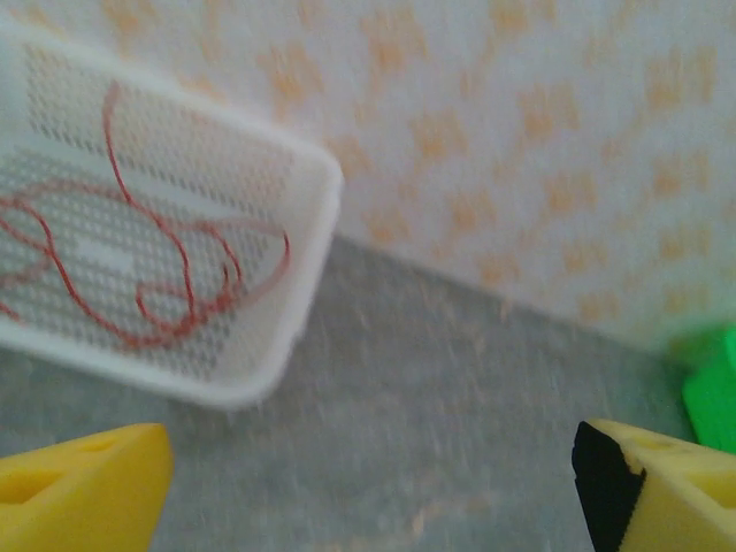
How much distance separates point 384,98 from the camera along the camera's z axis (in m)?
0.394

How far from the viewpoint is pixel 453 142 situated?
41.7 centimetres

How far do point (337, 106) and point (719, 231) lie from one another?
396mm

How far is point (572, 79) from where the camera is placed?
36.0cm

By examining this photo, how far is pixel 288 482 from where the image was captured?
0.352 m

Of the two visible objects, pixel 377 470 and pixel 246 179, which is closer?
pixel 377 470

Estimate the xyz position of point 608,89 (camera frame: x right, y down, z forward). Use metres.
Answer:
(0.198, -0.151, 0.360)

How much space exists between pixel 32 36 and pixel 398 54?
316 mm

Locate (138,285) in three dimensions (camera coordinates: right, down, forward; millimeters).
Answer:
(-195, 8, 393)

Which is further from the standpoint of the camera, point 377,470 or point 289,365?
point 289,365

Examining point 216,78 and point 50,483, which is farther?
point 216,78

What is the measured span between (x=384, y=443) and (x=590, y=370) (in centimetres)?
29.3

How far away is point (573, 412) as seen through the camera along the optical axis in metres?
0.493

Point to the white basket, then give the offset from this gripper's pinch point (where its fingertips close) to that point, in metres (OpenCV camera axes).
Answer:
(311, 230), offset (-0.045, -0.074, 0.289)

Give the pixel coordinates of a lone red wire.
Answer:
(119, 176)

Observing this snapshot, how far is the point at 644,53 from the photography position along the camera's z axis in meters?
0.337

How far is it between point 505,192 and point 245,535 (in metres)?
0.375

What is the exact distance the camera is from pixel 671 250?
473mm

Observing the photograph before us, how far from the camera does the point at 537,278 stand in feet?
1.750
